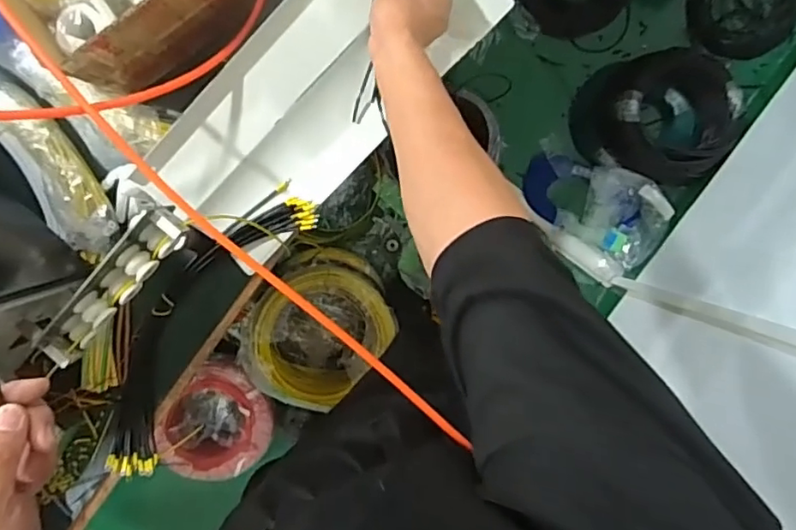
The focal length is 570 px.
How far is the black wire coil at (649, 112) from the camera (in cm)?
130.4
